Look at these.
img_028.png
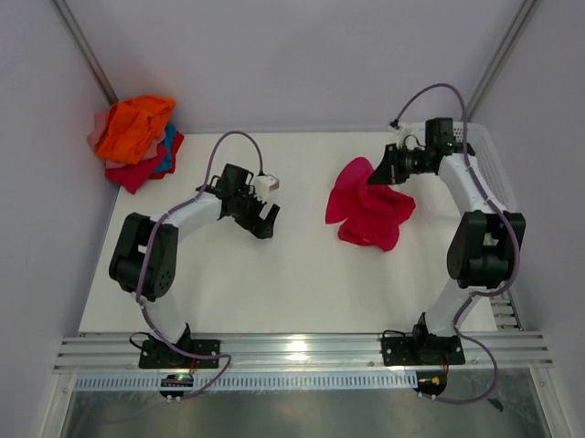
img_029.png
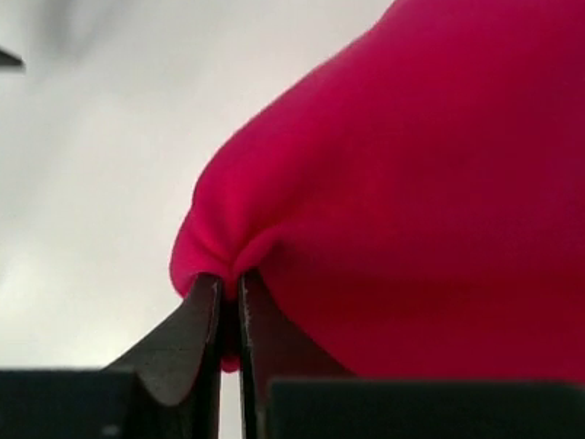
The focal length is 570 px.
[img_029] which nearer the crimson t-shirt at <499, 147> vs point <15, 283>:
the crimson t-shirt at <499, 147>
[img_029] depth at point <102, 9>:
389 millimetres
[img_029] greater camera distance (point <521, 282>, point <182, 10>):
point <182, 10>
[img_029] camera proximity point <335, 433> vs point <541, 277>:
point <335, 433>
